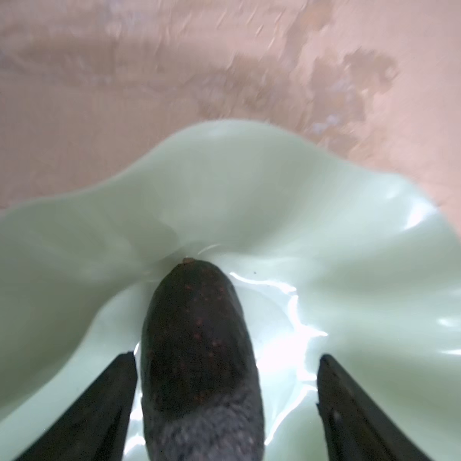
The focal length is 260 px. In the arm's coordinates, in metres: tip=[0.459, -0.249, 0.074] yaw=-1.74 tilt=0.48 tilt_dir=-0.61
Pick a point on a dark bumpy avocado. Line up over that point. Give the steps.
Dark bumpy avocado: pixel (201, 400)
Where the gripper would land: (223, 372)
Error right in the picture: about -0.009 m
Error up in the picture: about -0.006 m
Picture right, in the arm's axes = (cos(yaw), sin(yaw)) = (cos(-1.74), sin(-1.74)) = (-0.168, -0.986)
Picture up, in the arm's axes = (-sin(yaw), cos(yaw)) = (0.986, -0.168)
Move = error right * picture right + error up * picture up = -0.009 * (-0.168, -0.986) + (-0.006) * (0.986, -0.168) = (-0.004, 0.010) m
Target = tip + move = (0.459, -0.249) + (-0.004, 0.010) = (0.455, -0.239) m
Length of the move = sqrt((-0.004)^2 + 0.010^2) = 0.011 m
Lined up already (within 0.02 m)? 0.011 < 0.02, so yes
